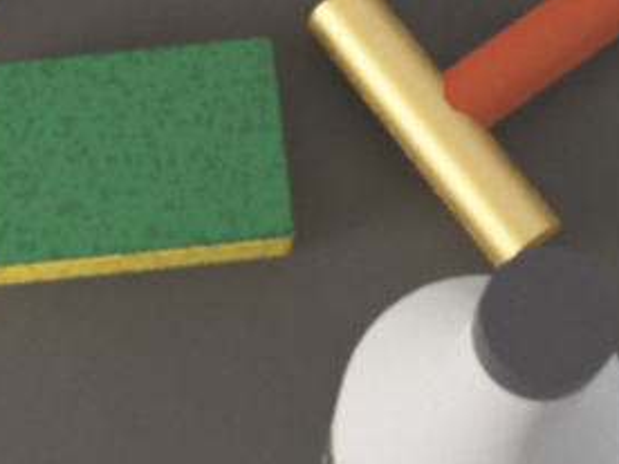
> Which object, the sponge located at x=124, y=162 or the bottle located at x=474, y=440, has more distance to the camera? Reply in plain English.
The sponge, it's more distant.
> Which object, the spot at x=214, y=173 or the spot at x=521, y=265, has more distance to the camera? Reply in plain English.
The spot at x=214, y=173, it's more distant.
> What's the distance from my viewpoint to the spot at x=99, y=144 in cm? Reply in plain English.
About 75.8 cm from the camera.
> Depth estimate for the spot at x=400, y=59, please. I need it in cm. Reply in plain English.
Estimated at 77.3 cm.
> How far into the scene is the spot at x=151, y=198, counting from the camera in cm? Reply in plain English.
Somewhere near 75.3 cm.
